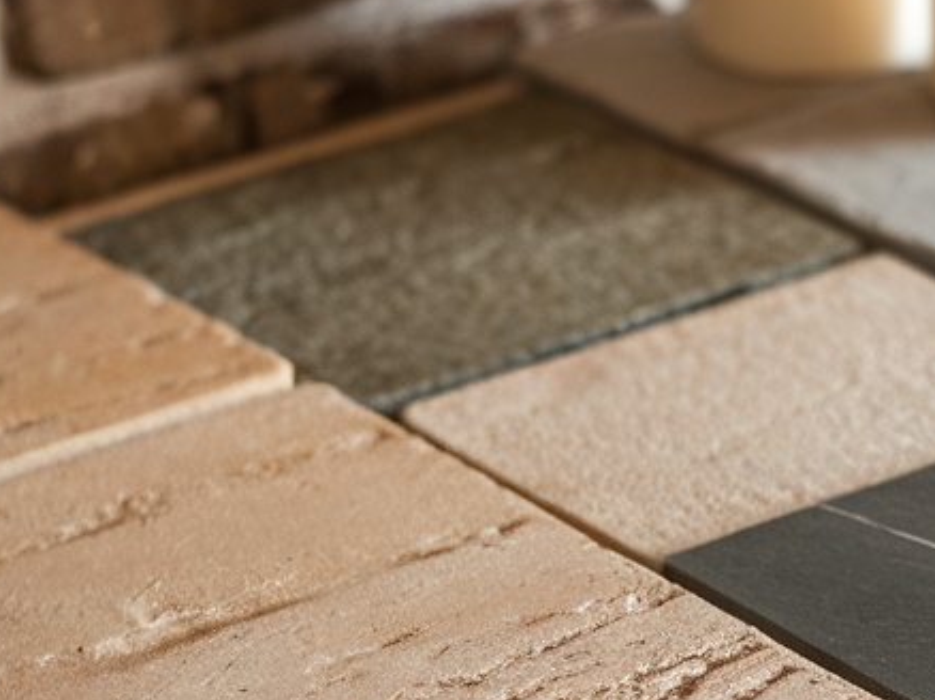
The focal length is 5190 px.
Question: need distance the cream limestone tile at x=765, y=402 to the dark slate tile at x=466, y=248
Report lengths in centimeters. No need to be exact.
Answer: 15 cm

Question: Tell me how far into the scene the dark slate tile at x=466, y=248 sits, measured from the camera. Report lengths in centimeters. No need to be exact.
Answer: 165 cm

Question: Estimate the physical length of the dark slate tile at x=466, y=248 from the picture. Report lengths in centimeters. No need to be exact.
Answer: 24 cm

